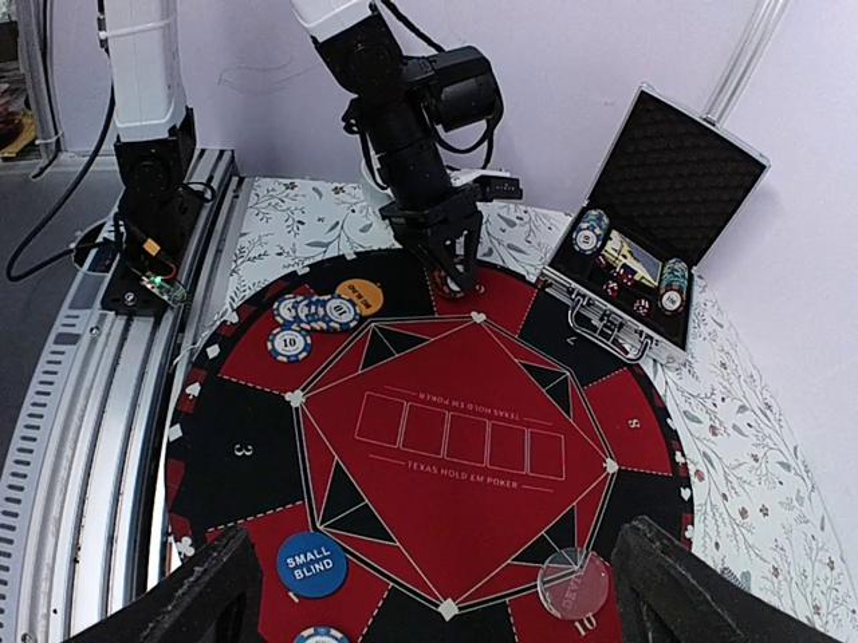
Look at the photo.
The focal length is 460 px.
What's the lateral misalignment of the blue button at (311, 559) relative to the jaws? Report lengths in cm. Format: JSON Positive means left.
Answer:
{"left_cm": 8.3}
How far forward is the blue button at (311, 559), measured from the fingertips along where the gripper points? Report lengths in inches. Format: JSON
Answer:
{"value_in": 4.7}
